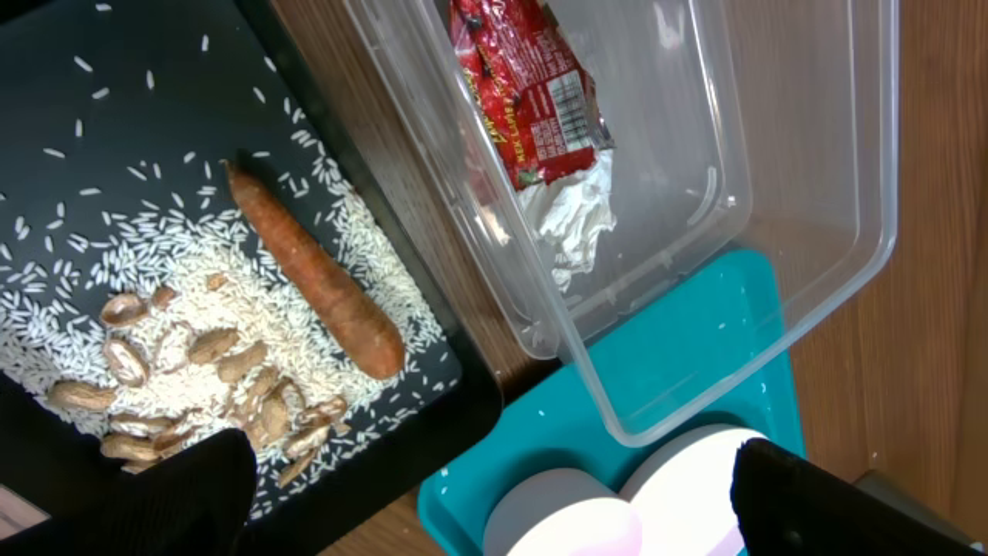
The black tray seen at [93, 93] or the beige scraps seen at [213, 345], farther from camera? the beige scraps
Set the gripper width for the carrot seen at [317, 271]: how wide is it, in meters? ~0.022 meters
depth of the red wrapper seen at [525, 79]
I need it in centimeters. ~22.1 centimeters
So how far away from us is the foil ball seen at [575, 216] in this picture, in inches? ~9.9 inches
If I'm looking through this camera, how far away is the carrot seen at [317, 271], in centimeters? ~23.7 centimeters
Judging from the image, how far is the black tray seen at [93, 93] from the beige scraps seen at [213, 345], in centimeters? ~11.6 centimeters
